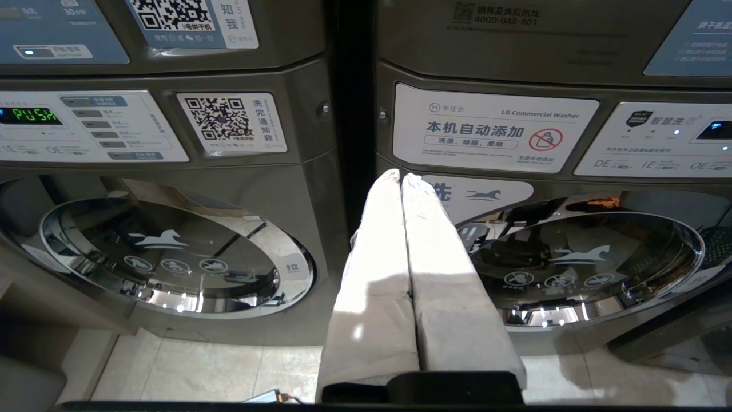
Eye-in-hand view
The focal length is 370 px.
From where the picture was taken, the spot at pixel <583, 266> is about 64.9 centimeters away.
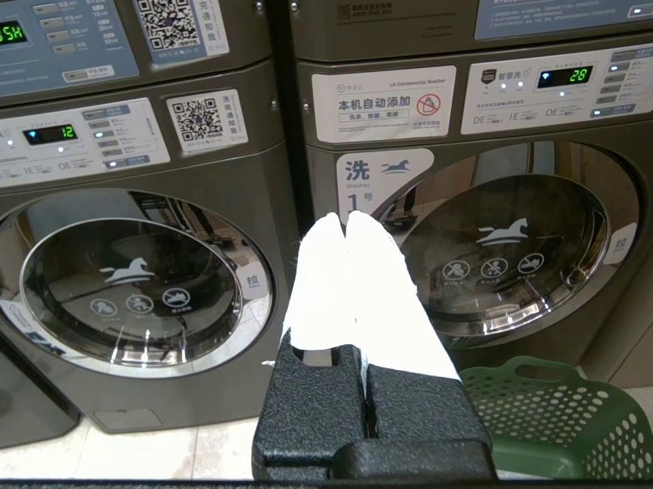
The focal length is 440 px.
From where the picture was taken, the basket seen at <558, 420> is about 109.5 centimeters away.
